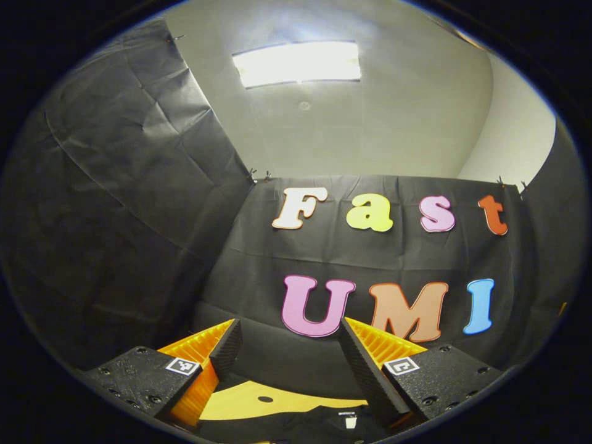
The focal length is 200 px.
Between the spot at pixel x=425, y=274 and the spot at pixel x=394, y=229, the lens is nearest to the spot at pixel x=425, y=274.
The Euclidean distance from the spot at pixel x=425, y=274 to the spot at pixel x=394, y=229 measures 27.8 centimeters.
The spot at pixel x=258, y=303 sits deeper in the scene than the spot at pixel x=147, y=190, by 23.4 centimeters.
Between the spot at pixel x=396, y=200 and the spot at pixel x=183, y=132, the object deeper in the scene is the spot at pixel x=396, y=200.
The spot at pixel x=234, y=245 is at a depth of 104.1 centimeters.
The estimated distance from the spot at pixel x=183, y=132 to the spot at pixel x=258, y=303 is 92.5 centimeters.
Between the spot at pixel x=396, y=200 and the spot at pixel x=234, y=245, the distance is 91.2 centimeters.
